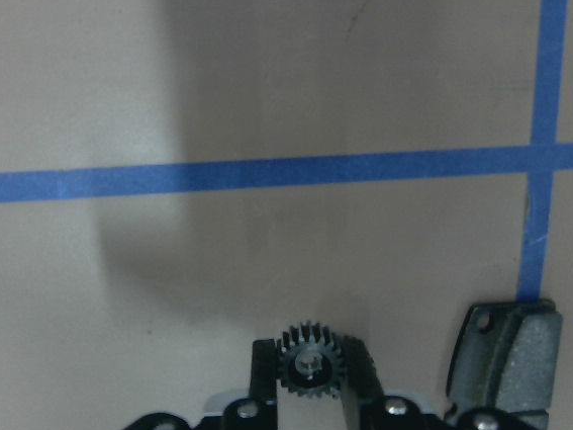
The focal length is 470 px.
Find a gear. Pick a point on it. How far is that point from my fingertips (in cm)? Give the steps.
Where the fingertips would meet: pixel (307, 369), depth ≈ 16.0 cm
Gear: pixel (310, 366), depth ≈ 15.7 cm
Ahead = object depth - fingertip depth = 15.7 - 16.0 = -0.3 cm
Right of the fingertips ≈ 0.1 cm
Down from the fingertips ≈ -0.2 cm
Distance = √(ahead² + right² + down²) = √((-0.3)² + 0.1² + (-0.2)²) = 0.4 cm
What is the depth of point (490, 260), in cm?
18.0
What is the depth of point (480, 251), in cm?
17.9
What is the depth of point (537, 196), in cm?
17.7
